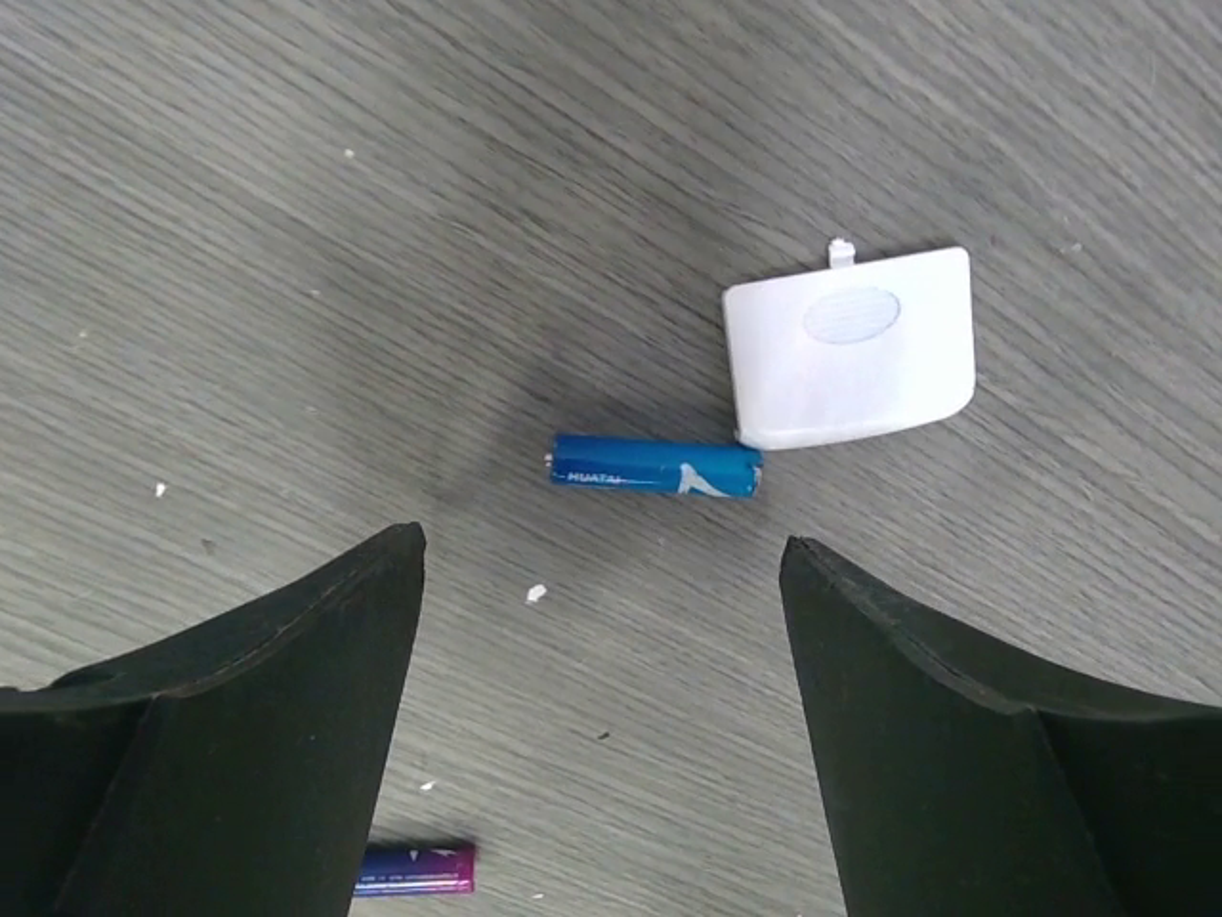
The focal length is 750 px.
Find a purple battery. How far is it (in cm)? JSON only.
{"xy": [392, 870], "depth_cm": 18.7}
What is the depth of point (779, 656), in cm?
18.0
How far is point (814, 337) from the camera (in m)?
0.146
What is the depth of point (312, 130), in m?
0.129
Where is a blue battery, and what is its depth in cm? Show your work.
Pixel: (604, 463)
Edges: (548, 459), (760, 473)
Apparent size = √((760 − 548)² + (473 − 459)²) = 212 px
True size ≈ 4.2 cm
Depth = focal length × true size / apparent size = 750 × 4.2 / 212 = 14.9 cm
